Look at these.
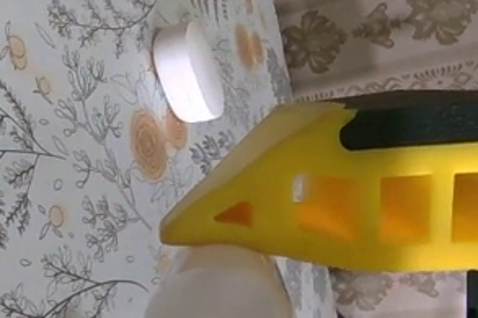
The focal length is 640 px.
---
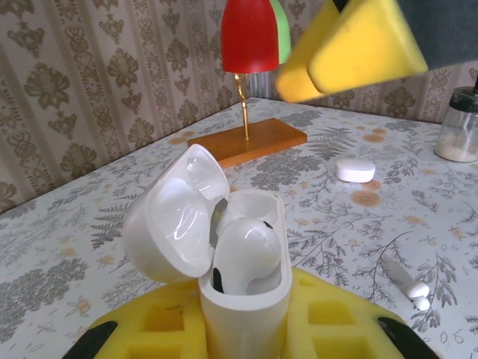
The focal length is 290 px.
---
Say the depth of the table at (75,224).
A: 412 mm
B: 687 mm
A: 412 mm
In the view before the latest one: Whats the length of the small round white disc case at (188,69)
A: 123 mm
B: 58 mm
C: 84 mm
B: 58 mm
